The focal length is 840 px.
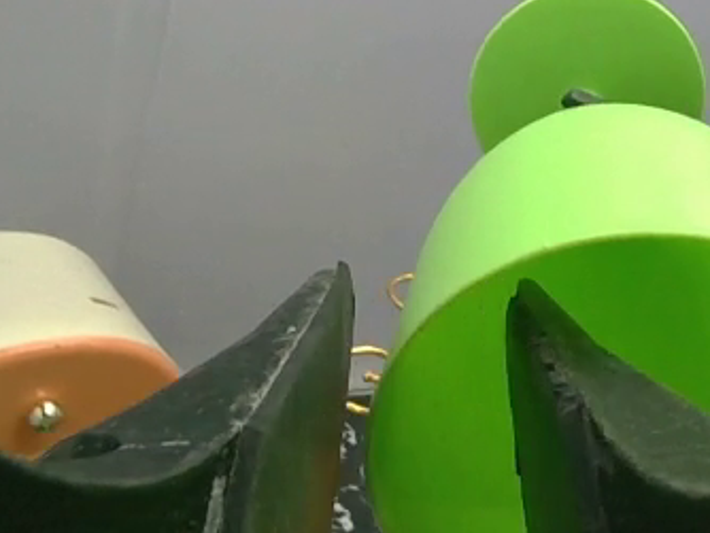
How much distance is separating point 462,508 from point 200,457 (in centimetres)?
8.9

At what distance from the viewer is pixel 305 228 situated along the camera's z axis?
91.6cm

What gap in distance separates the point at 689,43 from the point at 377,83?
2.101 ft

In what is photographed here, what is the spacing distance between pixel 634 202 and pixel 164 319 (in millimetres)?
833

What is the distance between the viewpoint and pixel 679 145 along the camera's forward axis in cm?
13.3

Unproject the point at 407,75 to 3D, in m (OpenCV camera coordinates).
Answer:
(0.055, -0.202, 0.866)

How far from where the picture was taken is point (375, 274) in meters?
0.975

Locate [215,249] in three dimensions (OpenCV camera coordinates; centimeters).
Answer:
(-14.4, -1.9, 89.1)

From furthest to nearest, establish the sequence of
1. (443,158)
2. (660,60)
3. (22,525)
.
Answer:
1. (443,158)
2. (660,60)
3. (22,525)

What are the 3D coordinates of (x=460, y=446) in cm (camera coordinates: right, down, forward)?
(1.9, 3.2, 15.0)

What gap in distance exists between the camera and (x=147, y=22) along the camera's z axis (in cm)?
75.7

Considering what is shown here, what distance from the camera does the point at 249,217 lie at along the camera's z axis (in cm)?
88.8

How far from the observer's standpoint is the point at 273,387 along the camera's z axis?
0.313 ft

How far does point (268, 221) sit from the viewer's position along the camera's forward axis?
35.32 inches

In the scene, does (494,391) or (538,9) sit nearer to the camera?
(494,391)

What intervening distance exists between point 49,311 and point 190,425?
0.528 m

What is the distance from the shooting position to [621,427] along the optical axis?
8.0 cm

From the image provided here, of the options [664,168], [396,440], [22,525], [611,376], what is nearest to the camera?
[22,525]

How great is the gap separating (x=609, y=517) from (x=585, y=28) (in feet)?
0.662

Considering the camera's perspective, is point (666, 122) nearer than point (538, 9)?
Yes

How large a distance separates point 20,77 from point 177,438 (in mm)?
742

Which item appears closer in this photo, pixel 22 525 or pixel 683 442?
pixel 22 525

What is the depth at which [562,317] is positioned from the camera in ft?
0.387
